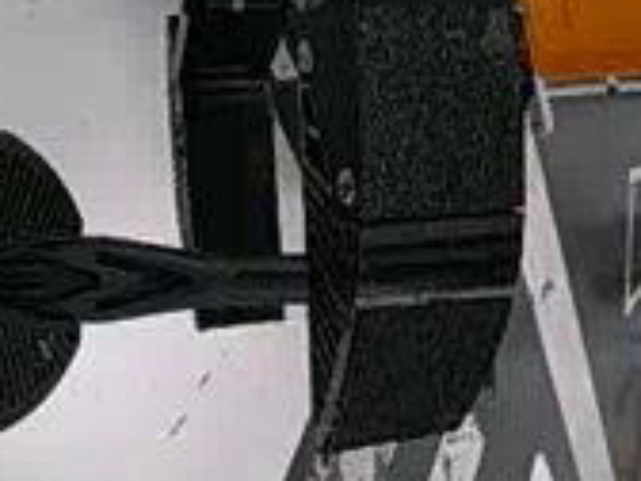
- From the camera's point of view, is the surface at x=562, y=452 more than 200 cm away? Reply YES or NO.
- YES.
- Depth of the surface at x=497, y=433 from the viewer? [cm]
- 354 cm.
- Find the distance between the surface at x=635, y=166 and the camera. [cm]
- 646 cm.
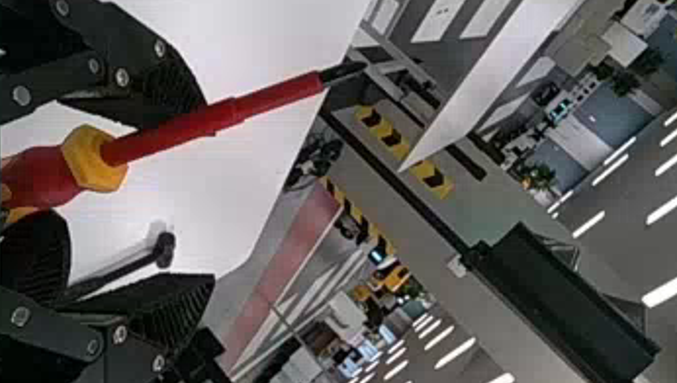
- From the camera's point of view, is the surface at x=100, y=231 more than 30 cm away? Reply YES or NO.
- YES.
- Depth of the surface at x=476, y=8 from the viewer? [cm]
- 286 cm.
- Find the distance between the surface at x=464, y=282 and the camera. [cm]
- 269 cm.
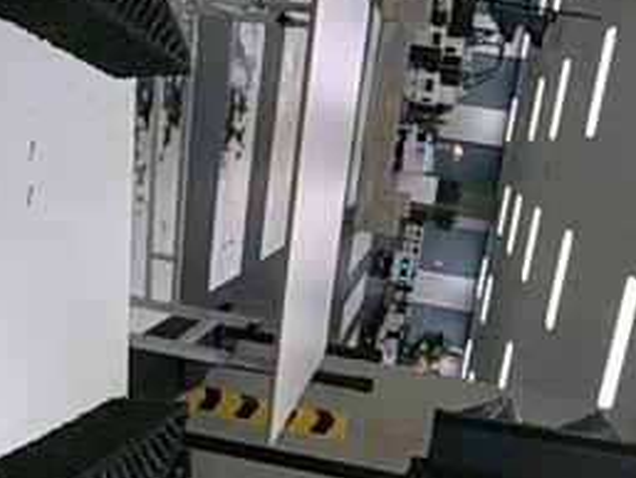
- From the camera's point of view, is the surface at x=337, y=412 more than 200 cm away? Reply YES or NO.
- YES.
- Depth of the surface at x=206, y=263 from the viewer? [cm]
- 270 cm.
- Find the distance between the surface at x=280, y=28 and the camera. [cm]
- 310 cm.
